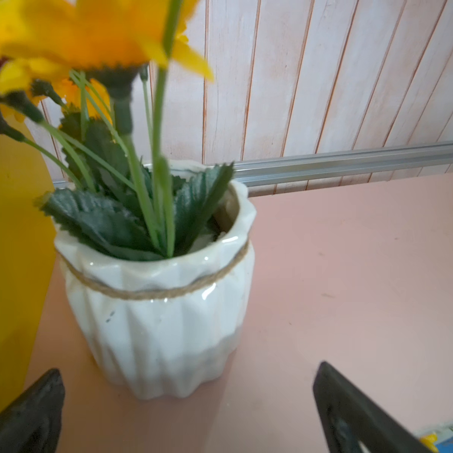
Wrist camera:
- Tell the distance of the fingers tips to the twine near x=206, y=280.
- About 0.037 m.
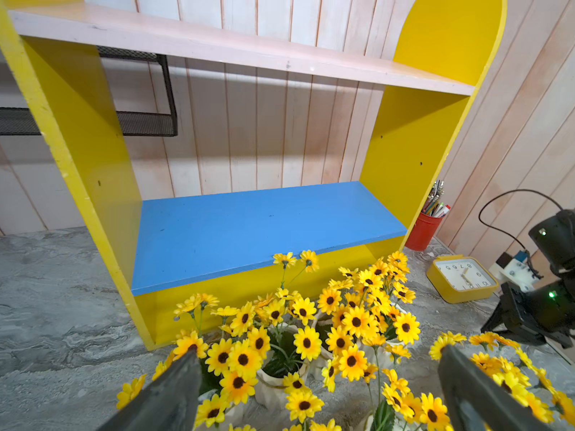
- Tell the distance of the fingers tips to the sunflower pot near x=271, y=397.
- About 0.297 m.
